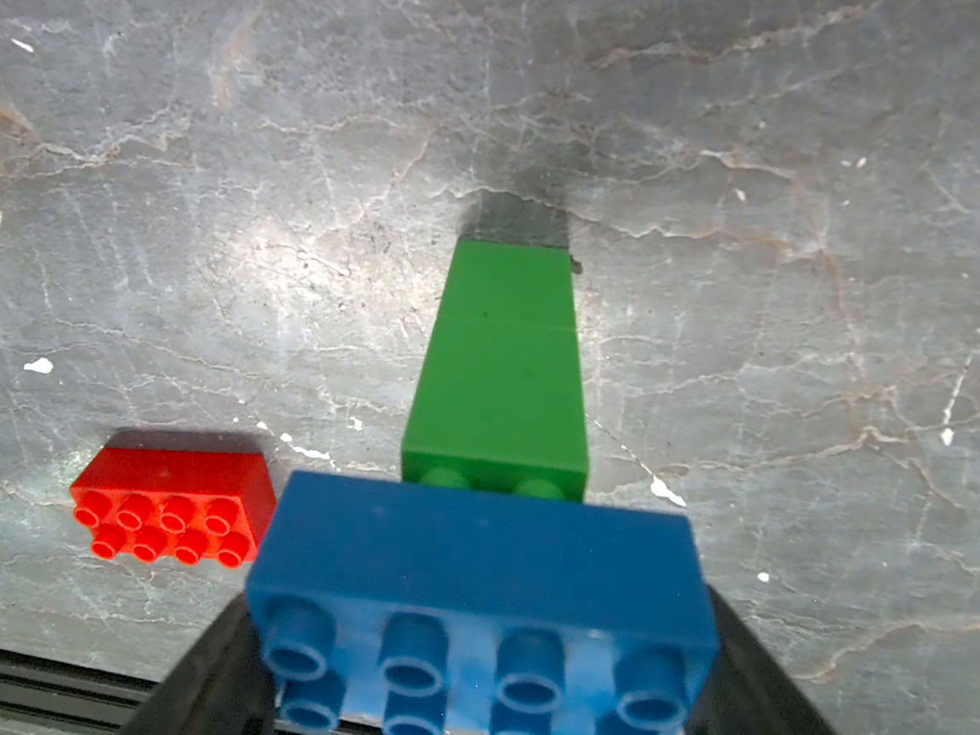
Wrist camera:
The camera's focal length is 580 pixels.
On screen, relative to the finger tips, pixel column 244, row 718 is lower.
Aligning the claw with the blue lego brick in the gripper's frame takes 0.2 inches to the right and 0.7 inches up.
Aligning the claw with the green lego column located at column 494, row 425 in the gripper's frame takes 0.1 inches to the right and 0.9 inches up.
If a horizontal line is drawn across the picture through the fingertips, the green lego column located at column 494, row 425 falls above it.
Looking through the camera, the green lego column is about 4.0 inches away.
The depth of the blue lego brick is 3.0 inches.
